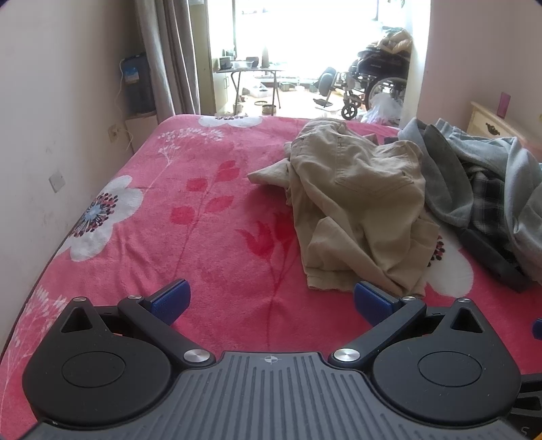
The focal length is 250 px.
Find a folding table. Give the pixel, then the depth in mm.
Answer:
(250,70), 1710 mm

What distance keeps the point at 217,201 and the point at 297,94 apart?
2507mm

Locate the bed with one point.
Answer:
(203, 237)

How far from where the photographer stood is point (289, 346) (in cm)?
24.6

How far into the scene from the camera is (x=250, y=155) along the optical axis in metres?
0.550

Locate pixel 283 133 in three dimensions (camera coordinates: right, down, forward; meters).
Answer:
(0.026, -0.231, 0.628)

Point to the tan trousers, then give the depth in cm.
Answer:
(358, 209), 34.2 cm

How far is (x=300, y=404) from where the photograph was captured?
44mm

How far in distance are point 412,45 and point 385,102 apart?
1.738ft

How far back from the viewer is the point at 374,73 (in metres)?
1.668

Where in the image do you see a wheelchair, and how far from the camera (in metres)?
[379, 82], 1.651 metres

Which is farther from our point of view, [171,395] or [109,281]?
[109,281]

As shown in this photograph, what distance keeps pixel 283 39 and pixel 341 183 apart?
100.04 inches

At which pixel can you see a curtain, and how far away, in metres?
(169, 58), 1.180 metres

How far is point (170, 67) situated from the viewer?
121.8 centimetres

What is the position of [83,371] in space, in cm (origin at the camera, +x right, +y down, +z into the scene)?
(-5.0, 3.9, 4.3)

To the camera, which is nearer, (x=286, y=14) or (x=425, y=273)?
(x=425, y=273)

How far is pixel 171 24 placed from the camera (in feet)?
3.442

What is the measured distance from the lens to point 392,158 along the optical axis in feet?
1.196

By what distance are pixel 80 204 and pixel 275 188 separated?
46.55 inches

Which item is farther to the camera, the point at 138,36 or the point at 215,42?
the point at 215,42

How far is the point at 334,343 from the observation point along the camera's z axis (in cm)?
24.5
